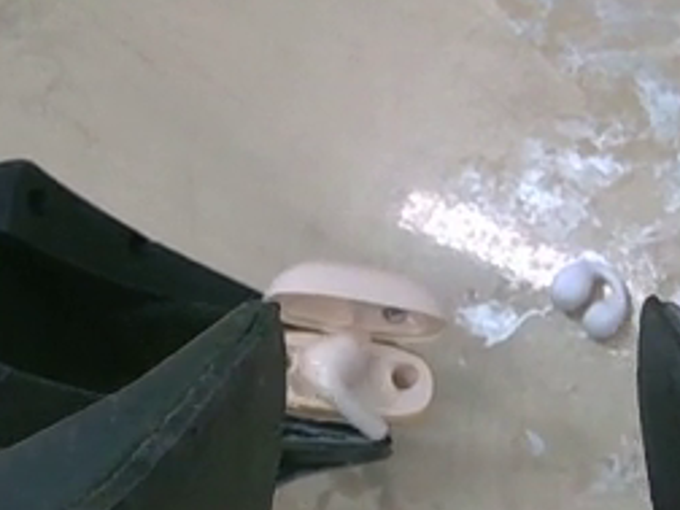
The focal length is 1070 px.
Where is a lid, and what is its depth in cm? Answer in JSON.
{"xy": [322, 295], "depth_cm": 28.2}
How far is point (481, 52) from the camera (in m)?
0.425
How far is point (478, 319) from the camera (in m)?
0.385
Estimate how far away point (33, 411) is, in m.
0.247
